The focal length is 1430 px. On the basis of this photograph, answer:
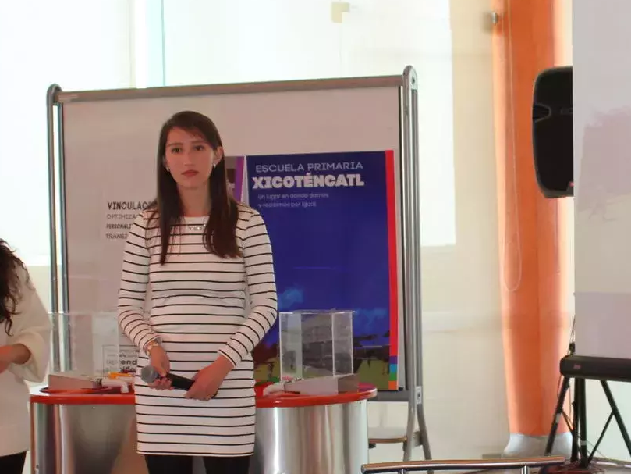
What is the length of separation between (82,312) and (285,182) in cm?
81

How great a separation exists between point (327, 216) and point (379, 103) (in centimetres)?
42

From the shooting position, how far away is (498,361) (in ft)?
25.7

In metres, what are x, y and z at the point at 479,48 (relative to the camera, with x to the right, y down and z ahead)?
(0.88, -1.02, 7.75)

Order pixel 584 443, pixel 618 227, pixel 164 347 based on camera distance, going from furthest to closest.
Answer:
pixel 584 443 → pixel 618 227 → pixel 164 347

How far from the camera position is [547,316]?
777 centimetres

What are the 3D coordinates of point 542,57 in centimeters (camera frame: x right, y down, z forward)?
(121, -96, 764)

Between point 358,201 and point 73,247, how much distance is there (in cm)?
108

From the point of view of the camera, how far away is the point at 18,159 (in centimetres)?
632

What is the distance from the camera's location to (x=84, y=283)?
5259 mm

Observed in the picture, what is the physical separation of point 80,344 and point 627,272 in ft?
5.73

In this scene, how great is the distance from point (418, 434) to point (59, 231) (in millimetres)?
1590

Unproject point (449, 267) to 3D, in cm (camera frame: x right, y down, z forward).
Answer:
(72, 16, 768)

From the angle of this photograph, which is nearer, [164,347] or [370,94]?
[164,347]

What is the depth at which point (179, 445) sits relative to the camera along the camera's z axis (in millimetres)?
3726

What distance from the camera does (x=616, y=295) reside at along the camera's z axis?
176 inches

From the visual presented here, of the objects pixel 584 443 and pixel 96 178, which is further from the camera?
pixel 584 443

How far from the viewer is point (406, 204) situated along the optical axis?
4.78 meters

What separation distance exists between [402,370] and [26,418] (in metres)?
1.32

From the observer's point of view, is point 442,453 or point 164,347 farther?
point 442,453

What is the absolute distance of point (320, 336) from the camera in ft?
14.1

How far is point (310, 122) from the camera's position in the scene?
4.99m

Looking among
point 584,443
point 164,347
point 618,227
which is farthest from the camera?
point 584,443
